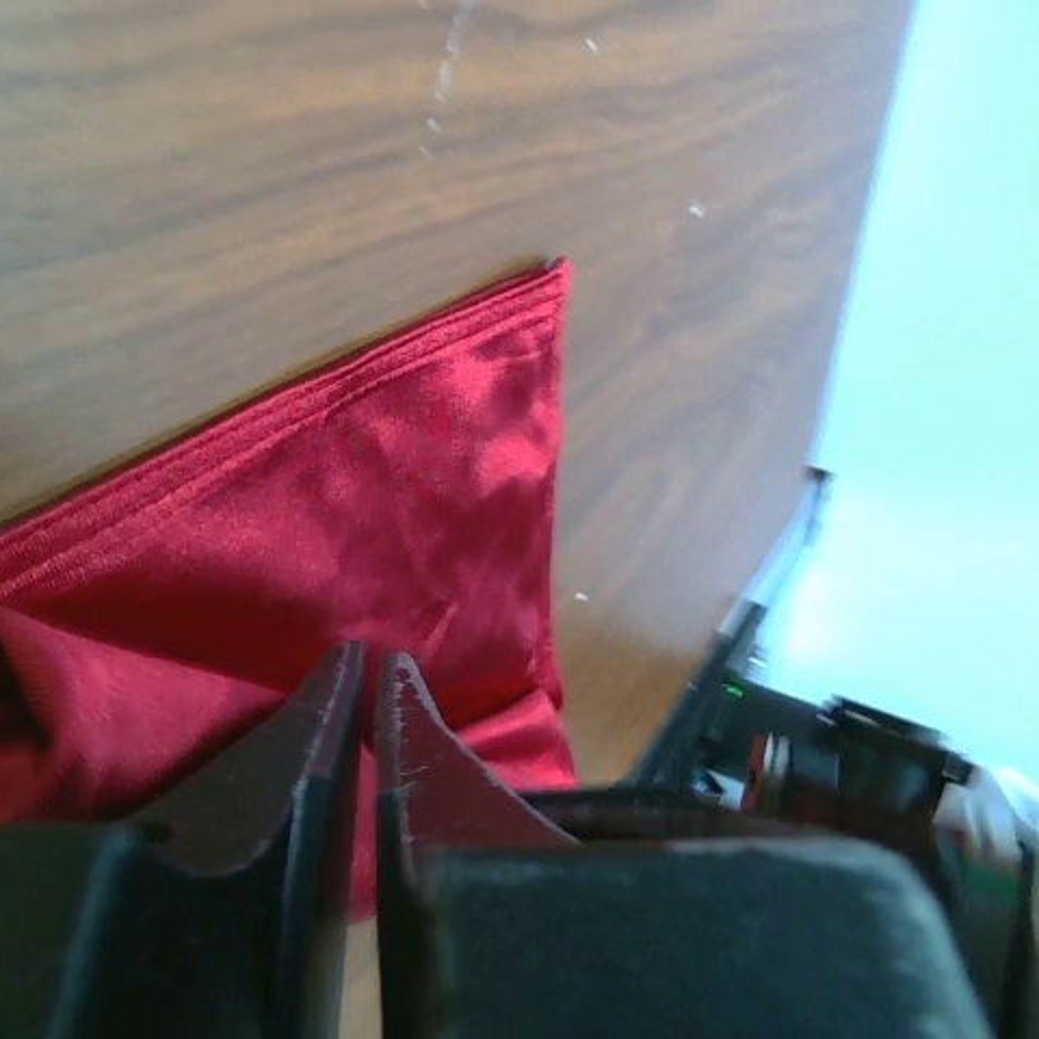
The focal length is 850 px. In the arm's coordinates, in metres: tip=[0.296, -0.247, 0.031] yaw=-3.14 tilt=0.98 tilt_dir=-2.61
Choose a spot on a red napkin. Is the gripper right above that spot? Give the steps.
Red napkin: pixel (50, 672)
Going straight down, the gripper lands at: (273, 624)
Offset right in the image ≈ -0.052 m
Offset up in the image ≈ 0.022 m, after correcting for the viewing angle (in raw pixels, the point is below the landing spot)
Image right, in the arm's axes = (cos(yaw), sin(yaw)) = (cos(-3.14), sin(-3.14)) = (-1.000, -0.002)
Image up, in the arm's axes = (-sin(yaw), cos(yaw)) = (0.002, -1.000)
Move = offset right × image right + offset up × image up = -0.052 × (-1.000, -0.002) + 0.022 × (0.002, -1.000) = (0.052, -0.022) m
Goal = tip + move = (0.296, -0.247) + (0.052, -0.022) = (0.348, -0.269) m
Length of the move = √(0.052² + (-0.022)²) = 0.056 m
Lined up (within 0.02 m)? 0.056 ≥ 0.02, so no
